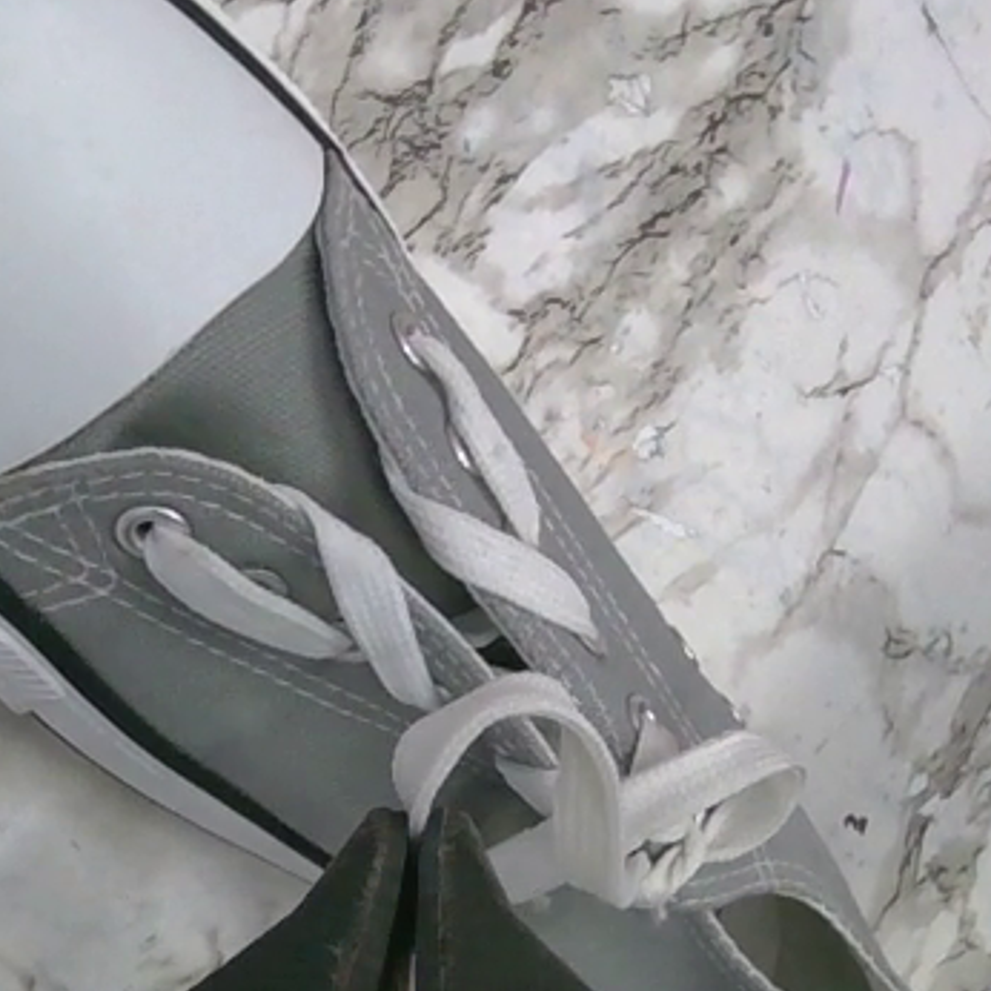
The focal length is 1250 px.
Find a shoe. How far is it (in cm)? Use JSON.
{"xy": [201, 491], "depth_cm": 15.6}
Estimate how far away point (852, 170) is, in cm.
28.6
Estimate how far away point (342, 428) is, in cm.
16.6
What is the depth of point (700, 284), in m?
0.264
